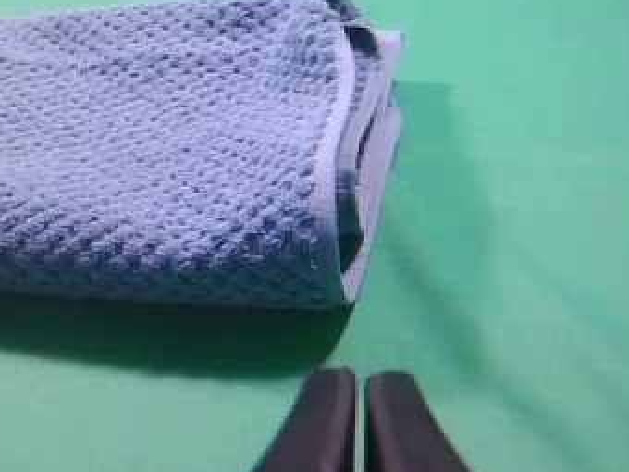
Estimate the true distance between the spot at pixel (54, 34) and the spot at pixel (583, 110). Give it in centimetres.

About 25.1 centimetres

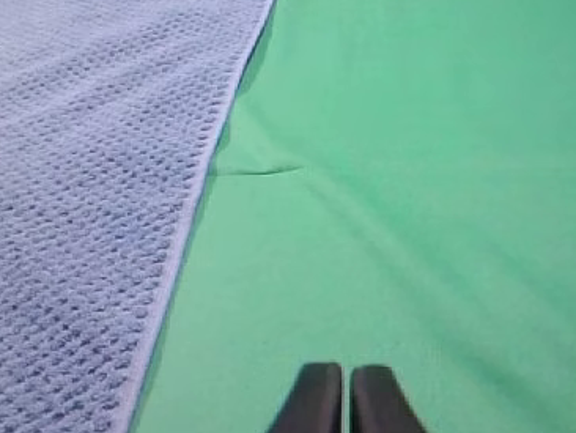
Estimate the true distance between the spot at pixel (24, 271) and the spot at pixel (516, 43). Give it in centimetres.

About 31.3 centimetres

